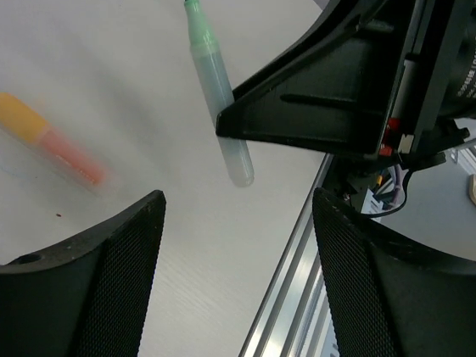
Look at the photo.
Prompt: A bar sliding in from the left side of the image would reach which one last, the orange pen at [19, 119] or the pale mint green pen at [207, 59]?
A) the pale mint green pen
B) the orange pen
Response: A

Prompt: As the camera sees it, are both 'the gripper isn't left of the orange pen at [19, 119]' and 'the orange pen at [19, 119] isn't right of the gripper' true?
A) no
B) yes
Response: B

Prompt: If you convert top-origin pixel y to y-up coordinates using y' = height - y, which has the smaller y', the orange pen at [19, 119] or the pale mint green pen at [207, 59]?
A) the orange pen
B) the pale mint green pen
Response: A

Prompt: Someone says the pale mint green pen at [207, 59] is farther from the camera than the orange pen at [19, 119]. Are they right?
A) yes
B) no
Response: B

